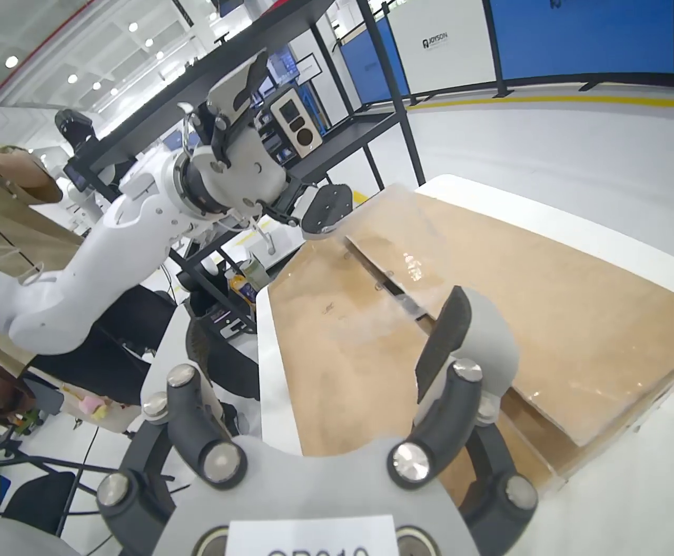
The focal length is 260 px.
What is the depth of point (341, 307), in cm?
25.2
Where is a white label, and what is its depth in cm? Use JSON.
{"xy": [370, 535], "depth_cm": 5.0}
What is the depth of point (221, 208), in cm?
26.0
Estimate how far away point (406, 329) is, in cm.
19.9
